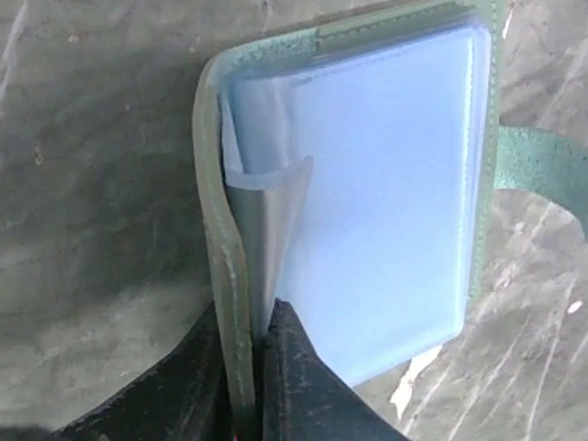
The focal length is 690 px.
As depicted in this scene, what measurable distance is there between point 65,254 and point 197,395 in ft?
0.231

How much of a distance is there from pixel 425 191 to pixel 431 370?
0.086 m

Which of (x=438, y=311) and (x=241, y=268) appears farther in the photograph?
(x=438, y=311)

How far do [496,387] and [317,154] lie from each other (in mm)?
156

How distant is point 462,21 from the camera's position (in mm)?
169

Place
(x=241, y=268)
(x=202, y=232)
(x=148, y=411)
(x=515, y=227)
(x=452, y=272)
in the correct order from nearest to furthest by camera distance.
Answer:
1. (x=148, y=411)
2. (x=241, y=268)
3. (x=202, y=232)
4. (x=452, y=272)
5. (x=515, y=227)

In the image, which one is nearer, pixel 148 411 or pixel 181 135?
pixel 148 411

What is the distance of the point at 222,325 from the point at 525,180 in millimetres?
133

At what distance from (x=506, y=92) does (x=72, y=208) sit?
0.128 metres

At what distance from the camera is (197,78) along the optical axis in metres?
0.148

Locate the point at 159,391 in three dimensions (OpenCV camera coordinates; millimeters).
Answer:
(-18, 23, 92)

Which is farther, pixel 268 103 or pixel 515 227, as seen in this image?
pixel 515 227

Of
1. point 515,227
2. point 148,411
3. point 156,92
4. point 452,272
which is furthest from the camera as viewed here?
point 515,227

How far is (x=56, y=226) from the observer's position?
5.66 inches

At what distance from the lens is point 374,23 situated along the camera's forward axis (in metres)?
0.164

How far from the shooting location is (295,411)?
0.084m

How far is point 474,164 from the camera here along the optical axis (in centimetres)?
18.6

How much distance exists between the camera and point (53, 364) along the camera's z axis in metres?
0.157

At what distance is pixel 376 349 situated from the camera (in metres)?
0.196

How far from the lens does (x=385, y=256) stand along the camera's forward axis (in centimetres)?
18.3

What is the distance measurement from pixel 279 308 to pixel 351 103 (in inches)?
2.02

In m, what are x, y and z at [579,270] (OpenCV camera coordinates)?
(0.110, 0.019, 0.266)

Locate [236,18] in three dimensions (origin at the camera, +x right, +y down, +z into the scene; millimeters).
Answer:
(-12, -43, 147)
